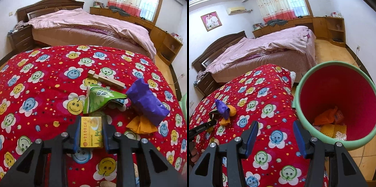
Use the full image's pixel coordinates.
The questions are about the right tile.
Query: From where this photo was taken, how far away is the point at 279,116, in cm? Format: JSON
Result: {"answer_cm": 18.3}
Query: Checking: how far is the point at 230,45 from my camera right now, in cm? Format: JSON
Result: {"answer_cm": 197.4}
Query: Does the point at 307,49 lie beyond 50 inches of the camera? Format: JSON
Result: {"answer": false}
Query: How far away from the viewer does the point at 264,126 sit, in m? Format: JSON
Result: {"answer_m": 0.177}
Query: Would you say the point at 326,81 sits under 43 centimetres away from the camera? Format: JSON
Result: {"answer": true}
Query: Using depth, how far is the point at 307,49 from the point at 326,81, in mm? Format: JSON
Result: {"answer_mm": 569}
